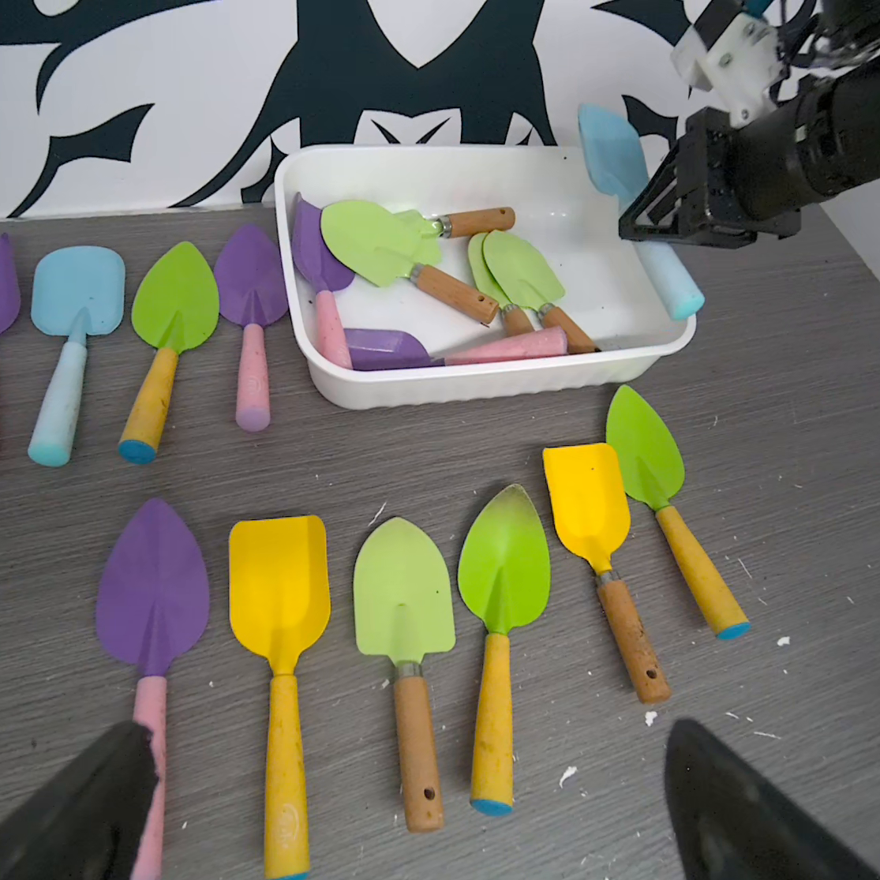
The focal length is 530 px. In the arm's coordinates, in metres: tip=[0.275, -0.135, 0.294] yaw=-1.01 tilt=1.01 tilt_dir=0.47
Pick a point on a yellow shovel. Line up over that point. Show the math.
Yellow shovel: at (278, 550)
Where the gripper would land: (333, 781)
Offset right in the picture ~ -0.046 m
Offset up in the picture ~ 0.132 m
Picture right, in the arm's axes = (cos(yaw), sin(yaw)) = (cos(-1.01), sin(-1.01)) = (0.532, -0.847)
Picture up, in the arm's axes = (-sin(yaw), cos(yaw)) = (0.847, 0.532)
Move = offset right * picture right + offset up * picture up = -0.046 * (0.532, -0.847) + 0.132 * (0.847, 0.532) = (0.087, 0.109) m
Target = tip + move = (0.275, -0.135) + (0.087, 0.109) = (0.362, -0.026) m
Distance to move = sqrt(0.087**2 + 0.109**2) = 0.139 m
Lined up to begin with (within 0.02 m)? 0.139 >= 0.02, so no
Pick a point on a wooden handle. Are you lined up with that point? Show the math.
Wooden handle: at (636, 649)
Where the gripper would land: (333, 781)
Offset right in the picture ~ 0.207 m
Offset up in the picture ~ 0.074 m
Picture right, in the arm's axes = (cos(yaw), sin(yaw)) = (cos(-1.01), sin(-1.01)) = (0.532, -0.847)
Picture up, in the arm's axes = (-sin(yaw), cos(yaw)) = (0.847, 0.532)
Move = offset right * picture right + offset up * picture up = 0.207 * (0.532, -0.847) + 0.074 * (0.847, 0.532) = (0.173, -0.136) m
Target = tip + move = (0.275, -0.135) + (0.173, -0.136) = (0.448, -0.271) m
Distance to move = sqrt(0.173**2 + (-0.136)**2) = 0.220 m
Lined up (within 0.02 m)? 0.220 >= 0.02, so no
